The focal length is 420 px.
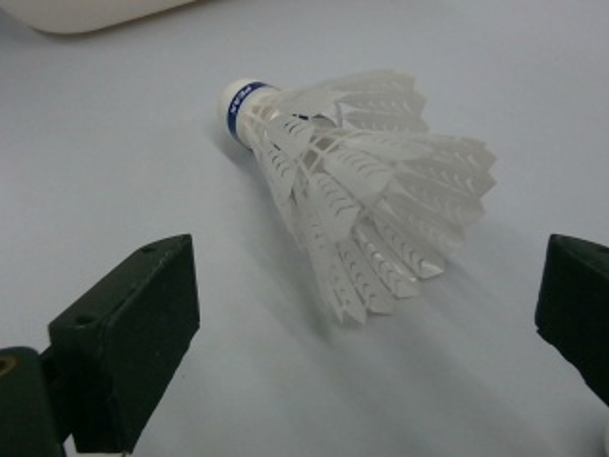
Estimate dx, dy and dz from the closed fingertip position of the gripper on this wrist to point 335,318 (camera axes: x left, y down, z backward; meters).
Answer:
(0.006, 0.023, -0.023)

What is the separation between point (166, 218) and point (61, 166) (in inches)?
1.97

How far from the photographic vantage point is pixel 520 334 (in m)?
0.134

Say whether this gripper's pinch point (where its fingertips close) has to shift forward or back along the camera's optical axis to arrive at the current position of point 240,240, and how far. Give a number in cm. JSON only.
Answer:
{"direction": "forward", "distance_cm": 3.9}

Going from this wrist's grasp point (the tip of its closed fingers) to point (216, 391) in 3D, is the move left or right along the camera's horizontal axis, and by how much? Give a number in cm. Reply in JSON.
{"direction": "left", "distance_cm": 4.1}

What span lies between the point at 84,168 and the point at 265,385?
0.111m

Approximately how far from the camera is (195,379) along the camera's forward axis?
0.399 ft

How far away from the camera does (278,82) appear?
0.679 feet

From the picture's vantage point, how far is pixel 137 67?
0.678 feet

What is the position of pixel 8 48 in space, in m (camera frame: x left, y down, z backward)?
(0.143, -0.087, -0.208)

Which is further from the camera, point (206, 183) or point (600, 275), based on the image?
point (206, 183)

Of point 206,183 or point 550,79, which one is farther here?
point 550,79

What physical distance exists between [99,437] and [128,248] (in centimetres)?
8.9

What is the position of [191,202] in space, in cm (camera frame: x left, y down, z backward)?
(4.3, -1.0, -16.0)

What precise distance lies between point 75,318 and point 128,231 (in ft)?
0.303

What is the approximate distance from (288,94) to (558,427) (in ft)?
0.447

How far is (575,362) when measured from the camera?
81 mm

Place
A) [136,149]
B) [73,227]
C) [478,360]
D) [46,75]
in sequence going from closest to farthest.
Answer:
[478,360] < [73,227] < [136,149] < [46,75]

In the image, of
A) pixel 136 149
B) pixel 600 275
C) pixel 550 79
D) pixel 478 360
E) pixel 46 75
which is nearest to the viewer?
pixel 600 275

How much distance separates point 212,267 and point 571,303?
0.107m

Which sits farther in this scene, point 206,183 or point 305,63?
point 305,63

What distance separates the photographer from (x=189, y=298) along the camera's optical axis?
3.61 inches

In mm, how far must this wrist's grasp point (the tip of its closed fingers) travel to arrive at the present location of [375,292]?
34

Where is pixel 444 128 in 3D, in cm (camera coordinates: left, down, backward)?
(-6.7, -4.8, -19.4)

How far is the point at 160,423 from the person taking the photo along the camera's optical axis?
11.5cm

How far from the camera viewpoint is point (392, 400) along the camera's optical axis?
0.395 feet

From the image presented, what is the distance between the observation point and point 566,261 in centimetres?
8.2
